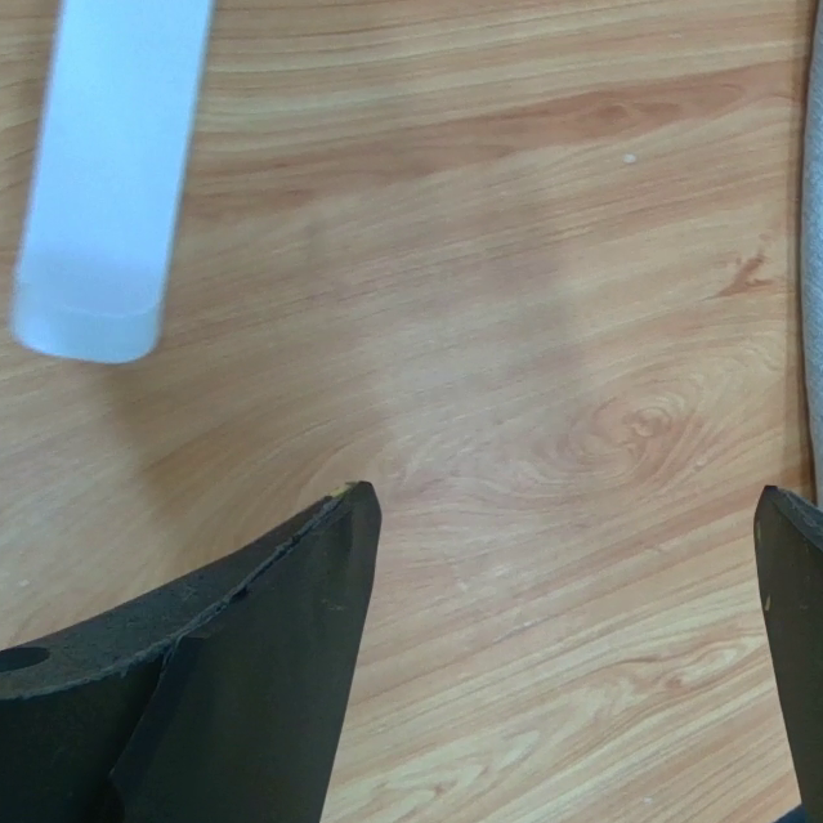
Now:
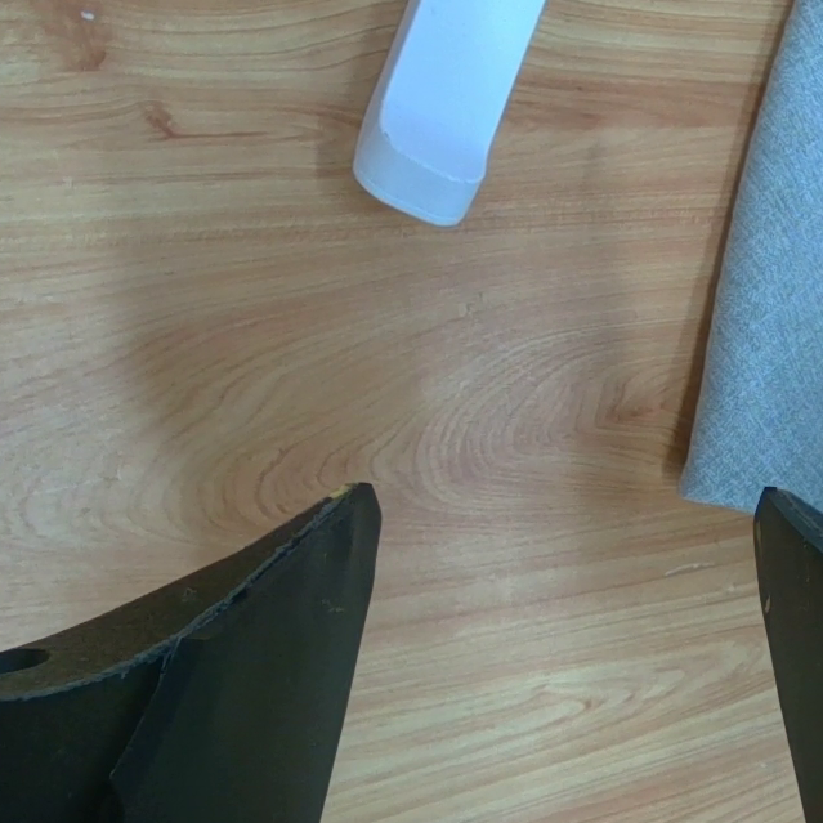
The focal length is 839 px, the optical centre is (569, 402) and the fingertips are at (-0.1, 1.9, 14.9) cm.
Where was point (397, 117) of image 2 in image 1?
[40, 268]
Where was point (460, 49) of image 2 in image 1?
[100, 177]
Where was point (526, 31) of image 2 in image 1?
[178, 132]
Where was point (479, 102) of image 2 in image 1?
[138, 227]
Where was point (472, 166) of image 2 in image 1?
[142, 297]
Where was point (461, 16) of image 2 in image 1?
[93, 142]
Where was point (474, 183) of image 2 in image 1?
[149, 311]
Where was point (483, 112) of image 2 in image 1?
[146, 236]
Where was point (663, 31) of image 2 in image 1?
[364, 82]
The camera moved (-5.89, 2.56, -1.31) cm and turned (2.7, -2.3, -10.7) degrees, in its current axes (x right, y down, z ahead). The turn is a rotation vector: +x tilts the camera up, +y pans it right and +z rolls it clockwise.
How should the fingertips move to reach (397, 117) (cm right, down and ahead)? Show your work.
In image 1: (40, 268)
Lens distortion: small
Corrected for the turn = (40, 268) rotated by (-2.7, 2.3, 10.7) degrees = (119, 221)
Shift in x = 119 − 397 = -278 px
Pixels from centre = 119 − 569 = -450 px
Depth = (focal length × move right − pixels from centre × move ahead) ÷ shift = (839 × (-5.89) − (-450) × (-1.31)) ÷ (-278) = (-4941.71 − 589.5) ÷ (-278) = -5531.21 ÷ (-278) = 19.9 cm
Right of the camera = (x − centre x) × depth ÷ focal length = (397 − 569) × 19.9 ÷ 839 = -4.1 cm
Down from the camera = (y − centre y) × depth ÷ focal length = (117 − 402) × 19.9 ÷ 839 = -6.8 cm
Offset = (right, down, depth) − fingertips = (-4.1, -6.8, 19.9) − (-0.1, 1.9, 14.9) = (-4.0, -8.7, 5.0) cm
If I closed now, would that point be between the fingertips? no
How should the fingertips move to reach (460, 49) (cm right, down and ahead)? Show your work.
In image 1: (100, 177)
Lens distortion: small
Corrected for the turn = (100, 177) rotated by (-2.7, 2.3, 10.7) degrees = (193, 146)
Shift in x = 193 − 460 = -267 px
Pixels from centre = 193 − 569 = -376 px
Depth = (focal length × move right − pixels from centre × move ahead) ÷ shift = (839 × (-5.89) − (-376) × (-1.31)) ÷ (-267) = (-4941.71 − 492.56) ÷ (-267) = -5434.27 ÷ (-267) = 20.4 cm
Right of the camera = (x − centre x) × depth ÷ focal length = (460 − 569) × 20.4 ÷ 839 = -2.7 cm
Down from the camera = (y − centre y) × depth ÷ focal length = (49 − 402) × 20.4 ÷ 839 = -8.6 cm
Offset = (right, down, depth) − fingertips = (-2.7, -8.6, 20.4) − (-0.1, 1.9, 14.9) = (-2.6, -10.5, 5.5) cm
If I closed now, would that point be between the fingertips? no
